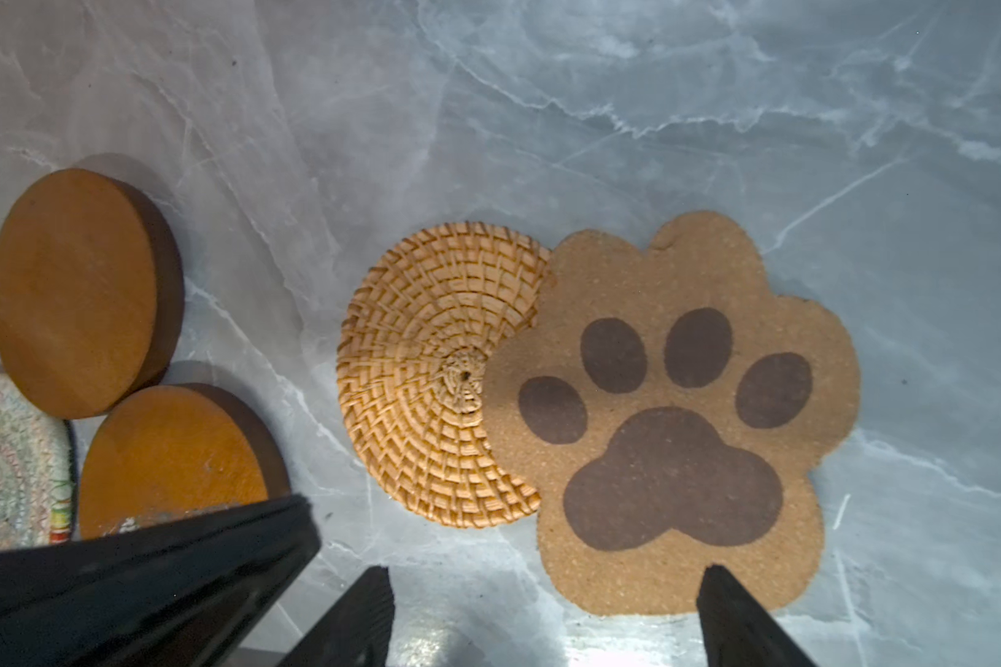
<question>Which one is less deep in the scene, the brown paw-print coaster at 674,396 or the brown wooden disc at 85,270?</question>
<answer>brown paw-print coaster</answer>
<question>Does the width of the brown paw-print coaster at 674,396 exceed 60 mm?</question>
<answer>Yes</answer>
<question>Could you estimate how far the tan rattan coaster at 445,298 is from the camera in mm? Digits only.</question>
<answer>155</answer>
